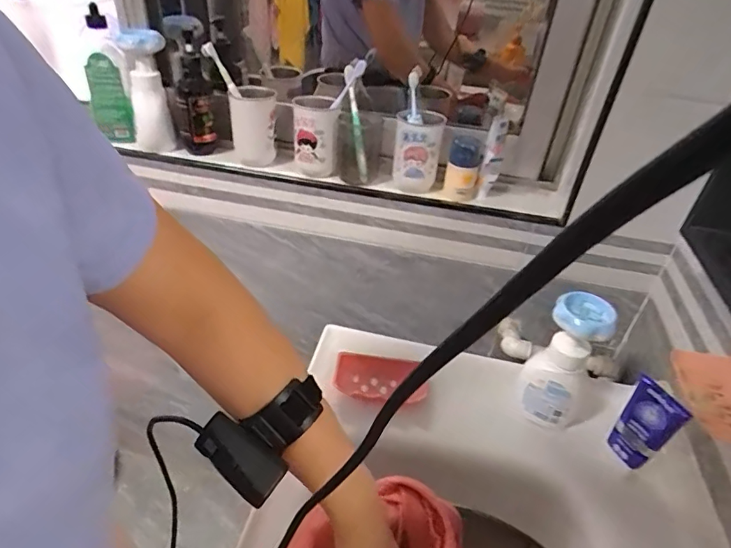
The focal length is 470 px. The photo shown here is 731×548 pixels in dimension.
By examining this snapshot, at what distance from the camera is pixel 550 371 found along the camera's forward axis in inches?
23.70

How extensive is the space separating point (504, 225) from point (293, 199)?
0.367m

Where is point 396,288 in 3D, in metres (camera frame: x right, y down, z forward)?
(0.059, 0.029, 0.907)

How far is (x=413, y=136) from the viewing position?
2.421 ft

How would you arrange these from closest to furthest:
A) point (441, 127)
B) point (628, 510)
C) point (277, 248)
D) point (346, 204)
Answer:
point (628, 510) → point (441, 127) → point (346, 204) → point (277, 248)

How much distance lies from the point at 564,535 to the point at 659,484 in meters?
0.132

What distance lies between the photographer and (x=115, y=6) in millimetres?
774

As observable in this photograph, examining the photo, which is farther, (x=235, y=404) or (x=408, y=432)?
(x=408, y=432)

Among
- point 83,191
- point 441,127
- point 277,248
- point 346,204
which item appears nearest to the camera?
point 83,191

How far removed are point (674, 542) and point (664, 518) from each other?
0.025 meters

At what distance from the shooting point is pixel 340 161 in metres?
0.800

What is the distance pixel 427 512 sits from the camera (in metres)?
0.445

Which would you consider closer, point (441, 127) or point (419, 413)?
point (419, 413)

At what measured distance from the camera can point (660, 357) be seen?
2.714 ft

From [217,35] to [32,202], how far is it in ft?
2.424

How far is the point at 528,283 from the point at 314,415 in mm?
307

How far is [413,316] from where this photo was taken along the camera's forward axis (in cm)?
93.0

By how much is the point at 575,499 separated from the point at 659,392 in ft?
0.567

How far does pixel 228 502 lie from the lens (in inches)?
54.09

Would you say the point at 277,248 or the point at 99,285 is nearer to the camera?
the point at 99,285

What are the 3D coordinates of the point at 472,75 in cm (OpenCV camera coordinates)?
(50.2, -92.8, 221.9)

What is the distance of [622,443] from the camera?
577 mm

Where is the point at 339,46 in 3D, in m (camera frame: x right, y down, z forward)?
(-0.081, -0.717, 1.493)
